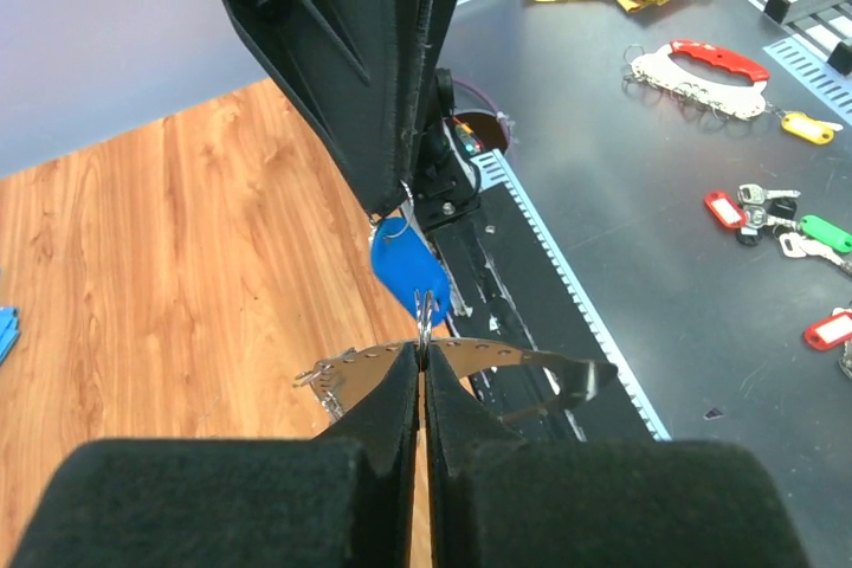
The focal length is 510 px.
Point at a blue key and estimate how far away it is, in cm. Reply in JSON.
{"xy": [410, 271], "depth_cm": 16.4}
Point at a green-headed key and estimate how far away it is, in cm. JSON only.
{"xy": [821, 230], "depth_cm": 46.6}
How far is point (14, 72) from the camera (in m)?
0.66
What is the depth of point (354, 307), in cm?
51.8
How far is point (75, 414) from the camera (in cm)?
51.0
